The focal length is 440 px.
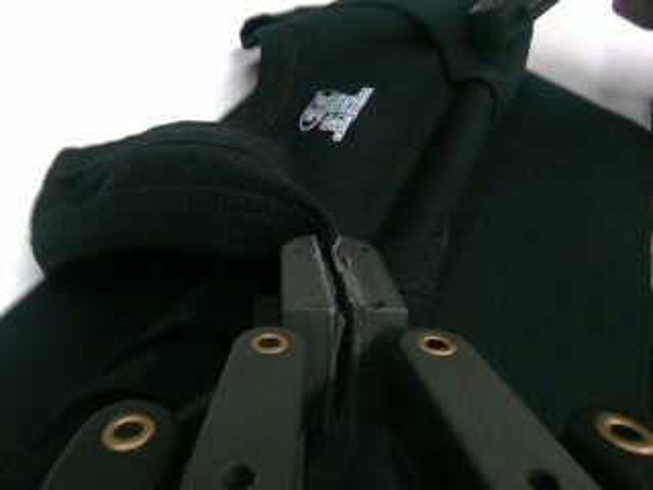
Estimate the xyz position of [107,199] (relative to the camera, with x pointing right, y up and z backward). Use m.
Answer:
(-0.058, 0.012, -0.112)

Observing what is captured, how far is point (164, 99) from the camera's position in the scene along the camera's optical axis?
8.15 inches

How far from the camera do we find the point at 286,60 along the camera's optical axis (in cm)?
18.5

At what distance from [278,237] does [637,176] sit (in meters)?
0.258

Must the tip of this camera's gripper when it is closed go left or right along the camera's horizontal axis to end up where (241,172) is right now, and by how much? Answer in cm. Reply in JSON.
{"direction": "left", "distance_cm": 2.0}

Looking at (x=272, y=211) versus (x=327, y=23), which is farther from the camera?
(x=327, y=23)

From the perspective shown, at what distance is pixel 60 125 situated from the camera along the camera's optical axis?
18.3 cm

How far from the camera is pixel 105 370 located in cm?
12.0

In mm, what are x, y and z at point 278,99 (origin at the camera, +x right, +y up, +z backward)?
(-20, 60, -180)

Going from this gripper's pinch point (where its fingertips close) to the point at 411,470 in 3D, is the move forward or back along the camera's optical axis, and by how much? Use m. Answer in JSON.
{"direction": "back", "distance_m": 0.045}

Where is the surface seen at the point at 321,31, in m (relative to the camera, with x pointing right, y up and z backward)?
(-0.003, 0.091, -0.190)

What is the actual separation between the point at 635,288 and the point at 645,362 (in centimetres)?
3.9

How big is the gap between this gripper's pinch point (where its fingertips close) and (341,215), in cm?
4.0

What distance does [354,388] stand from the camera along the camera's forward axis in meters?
0.081

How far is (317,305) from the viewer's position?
78 mm

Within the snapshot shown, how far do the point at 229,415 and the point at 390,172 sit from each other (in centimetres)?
13.0

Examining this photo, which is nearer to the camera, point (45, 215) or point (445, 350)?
point (445, 350)

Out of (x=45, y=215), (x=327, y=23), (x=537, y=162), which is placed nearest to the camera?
(x=45, y=215)

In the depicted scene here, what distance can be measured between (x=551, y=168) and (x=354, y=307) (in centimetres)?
22.3

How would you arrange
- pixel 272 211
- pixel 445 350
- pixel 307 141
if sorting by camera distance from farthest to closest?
pixel 307 141
pixel 272 211
pixel 445 350

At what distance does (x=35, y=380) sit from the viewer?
0.126m

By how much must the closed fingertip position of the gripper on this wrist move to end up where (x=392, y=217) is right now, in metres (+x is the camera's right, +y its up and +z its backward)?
(0.025, 0.018, -0.051)

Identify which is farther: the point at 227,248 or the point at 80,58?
the point at 80,58

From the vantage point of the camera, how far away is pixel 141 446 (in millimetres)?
51

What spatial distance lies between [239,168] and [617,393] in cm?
18.1

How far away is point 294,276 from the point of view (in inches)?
3.46

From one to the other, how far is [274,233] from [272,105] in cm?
8.7
